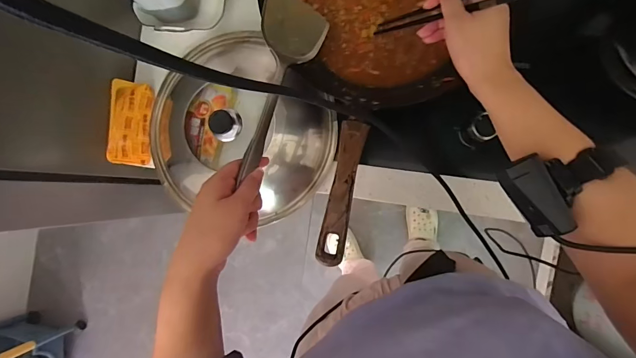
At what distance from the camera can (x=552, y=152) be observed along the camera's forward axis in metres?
0.309

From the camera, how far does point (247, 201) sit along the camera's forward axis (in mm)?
331

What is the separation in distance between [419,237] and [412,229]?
0.038 meters

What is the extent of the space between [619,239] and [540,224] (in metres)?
0.054

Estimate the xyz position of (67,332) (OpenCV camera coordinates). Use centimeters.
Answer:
(-120.3, 73.6, 170.1)

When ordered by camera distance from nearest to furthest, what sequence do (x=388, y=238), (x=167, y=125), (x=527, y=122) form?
1. (x=527, y=122)
2. (x=167, y=125)
3. (x=388, y=238)

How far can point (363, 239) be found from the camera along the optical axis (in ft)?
4.580

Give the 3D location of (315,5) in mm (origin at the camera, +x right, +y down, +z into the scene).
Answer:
(-5, -262, 535)

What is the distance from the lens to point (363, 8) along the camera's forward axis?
0.520m

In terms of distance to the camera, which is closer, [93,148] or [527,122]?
[527,122]

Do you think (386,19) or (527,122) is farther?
(386,19)

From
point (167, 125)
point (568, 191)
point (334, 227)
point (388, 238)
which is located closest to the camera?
point (568, 191)

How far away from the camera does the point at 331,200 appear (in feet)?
1.367

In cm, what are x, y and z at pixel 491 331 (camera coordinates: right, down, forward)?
(13.6, 12.0, 27.8)

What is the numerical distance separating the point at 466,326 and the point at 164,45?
2.304 ft

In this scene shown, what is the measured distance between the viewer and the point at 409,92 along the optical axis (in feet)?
1.572

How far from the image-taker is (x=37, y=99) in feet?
2.134

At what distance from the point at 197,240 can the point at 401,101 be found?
309 mm

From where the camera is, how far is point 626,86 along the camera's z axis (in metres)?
0.527

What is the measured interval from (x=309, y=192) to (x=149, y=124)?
34.3 cm

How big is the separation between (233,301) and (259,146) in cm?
127.4

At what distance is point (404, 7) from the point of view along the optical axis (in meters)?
0.512

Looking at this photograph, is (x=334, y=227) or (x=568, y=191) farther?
(x=334, y=227)
